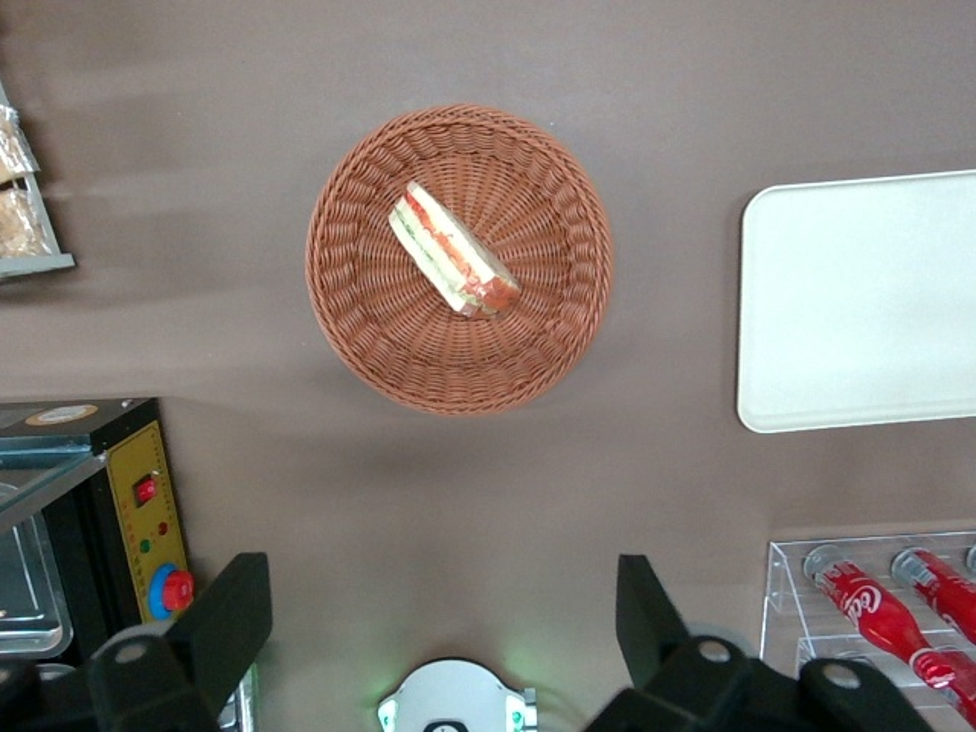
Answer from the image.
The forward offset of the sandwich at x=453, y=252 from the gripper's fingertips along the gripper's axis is 366 millimeters.
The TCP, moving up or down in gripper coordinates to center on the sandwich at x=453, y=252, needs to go 98 millimeters up.
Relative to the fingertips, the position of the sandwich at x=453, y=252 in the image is higher.
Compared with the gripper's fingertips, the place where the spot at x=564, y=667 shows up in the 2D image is lower.
